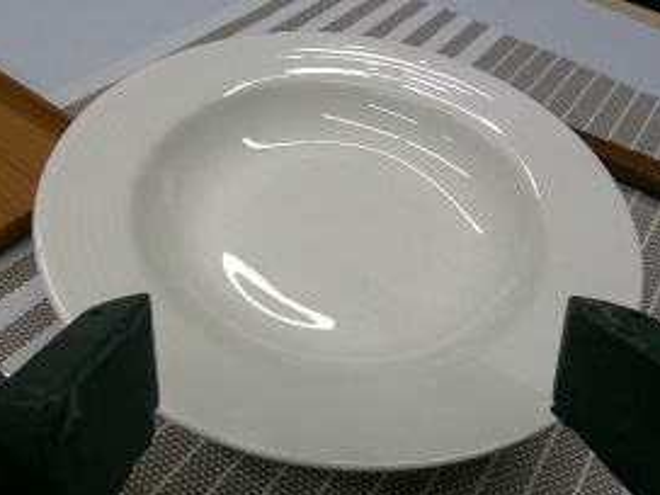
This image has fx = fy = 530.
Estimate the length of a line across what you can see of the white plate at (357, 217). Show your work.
Real size ≈ 19.8 cm
Opposite edges: (37, 251), (636, 251)
Size in pixels = 636 - 37 = 599 px
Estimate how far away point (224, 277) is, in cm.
19.7
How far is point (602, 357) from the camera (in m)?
0.076
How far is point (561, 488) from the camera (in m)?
0.165
